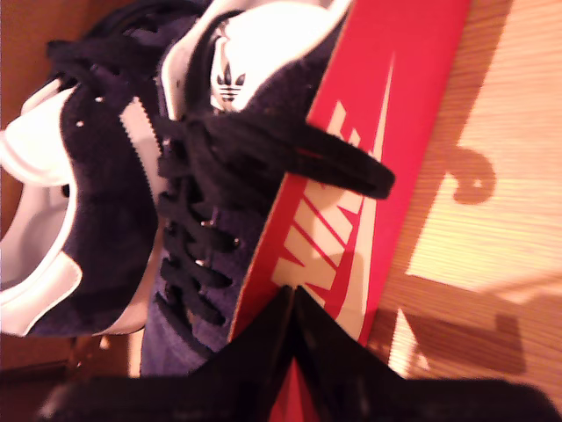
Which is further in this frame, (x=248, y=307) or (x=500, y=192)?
(x=500, y=192)

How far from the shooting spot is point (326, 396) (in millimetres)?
76

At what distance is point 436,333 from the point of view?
0.17 m

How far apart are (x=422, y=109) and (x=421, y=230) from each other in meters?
0.05

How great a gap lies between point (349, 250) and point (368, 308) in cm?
3.9

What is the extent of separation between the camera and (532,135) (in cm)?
16.6

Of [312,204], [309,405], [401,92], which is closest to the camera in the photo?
[309,405]

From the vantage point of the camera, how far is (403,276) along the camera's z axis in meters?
0.18

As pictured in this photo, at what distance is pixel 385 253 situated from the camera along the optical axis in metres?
0.18

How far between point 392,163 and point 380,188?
39mm

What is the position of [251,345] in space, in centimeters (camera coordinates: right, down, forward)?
(-0.8, 3.0, 9.1)

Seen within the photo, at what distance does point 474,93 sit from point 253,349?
0.16 m

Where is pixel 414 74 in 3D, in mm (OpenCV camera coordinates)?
(51, -55, 160)

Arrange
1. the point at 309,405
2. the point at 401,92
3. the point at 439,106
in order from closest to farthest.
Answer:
1. the point at 309,405
2. the point at 401,92
3. the point at 439,106

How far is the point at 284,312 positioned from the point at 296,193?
35 millimetres

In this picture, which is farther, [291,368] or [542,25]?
[542,25]

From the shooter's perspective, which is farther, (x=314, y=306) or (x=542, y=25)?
(x=542, y=25)

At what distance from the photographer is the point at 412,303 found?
0.580 feet

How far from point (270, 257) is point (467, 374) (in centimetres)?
10.1

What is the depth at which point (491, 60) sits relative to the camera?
0.18m

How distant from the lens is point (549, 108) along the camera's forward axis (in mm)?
165

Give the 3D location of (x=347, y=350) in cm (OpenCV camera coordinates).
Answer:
(1.4, 3.1, 8.9)

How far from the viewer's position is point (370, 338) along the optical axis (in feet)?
0.61
